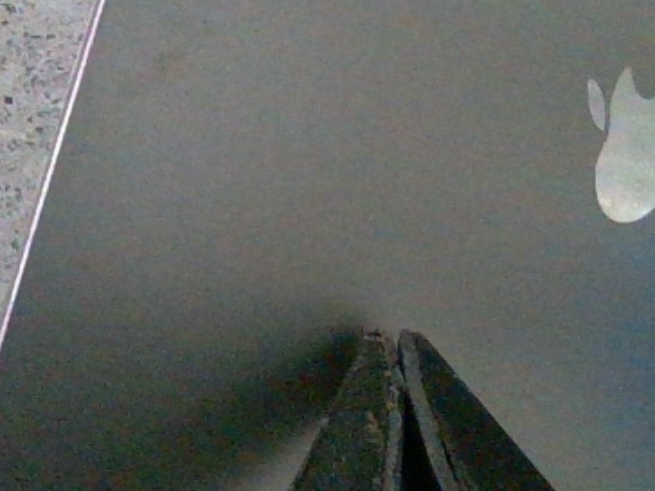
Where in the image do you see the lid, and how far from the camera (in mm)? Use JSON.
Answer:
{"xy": [335, 78], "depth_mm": 99}

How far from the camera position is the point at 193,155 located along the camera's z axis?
3.52 inches

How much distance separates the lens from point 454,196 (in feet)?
0.37

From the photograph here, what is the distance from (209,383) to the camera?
0.09 m

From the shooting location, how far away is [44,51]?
21.1 cm

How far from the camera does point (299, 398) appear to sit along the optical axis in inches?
3.80

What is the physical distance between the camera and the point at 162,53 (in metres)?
0.09

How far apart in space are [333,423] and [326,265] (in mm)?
25

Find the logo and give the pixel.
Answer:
(632,150)

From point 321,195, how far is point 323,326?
1.8cm

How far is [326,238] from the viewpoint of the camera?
9.8 cm

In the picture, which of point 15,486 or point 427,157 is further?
point 427,157

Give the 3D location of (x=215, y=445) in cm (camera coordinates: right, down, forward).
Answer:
(-1.4, 2.5, 9.1)

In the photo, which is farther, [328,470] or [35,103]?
[35,103]

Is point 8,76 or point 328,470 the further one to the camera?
point 8,76

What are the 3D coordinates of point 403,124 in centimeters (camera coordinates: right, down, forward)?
(1.1, -1.8, 10.6)

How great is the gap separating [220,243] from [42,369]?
2.5cm

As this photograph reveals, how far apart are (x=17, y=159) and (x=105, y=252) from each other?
14.4 cm

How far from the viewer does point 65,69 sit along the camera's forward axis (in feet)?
0.69
